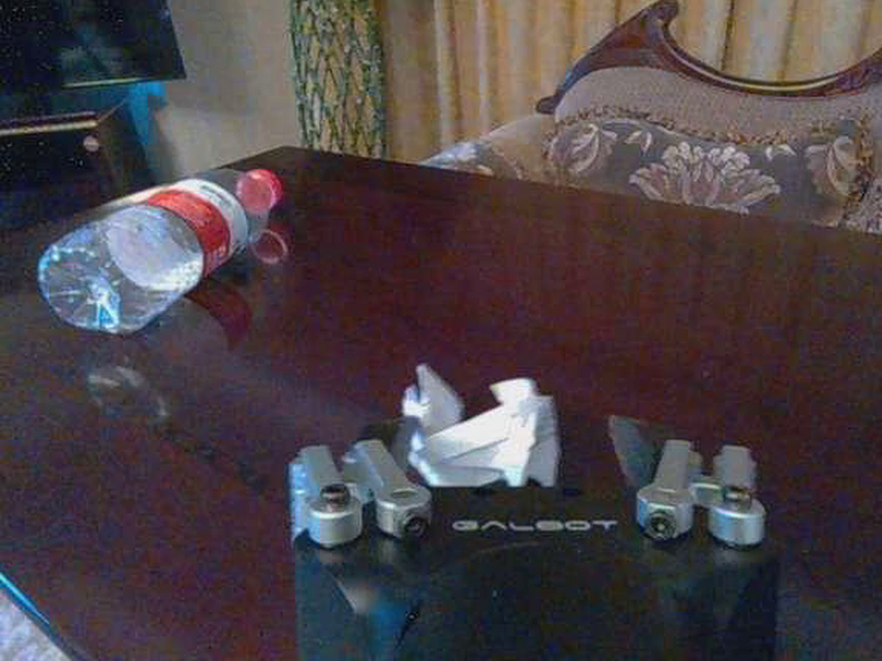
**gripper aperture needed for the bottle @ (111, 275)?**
5.5 centimeters.

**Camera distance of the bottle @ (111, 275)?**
31.7 centimeters.

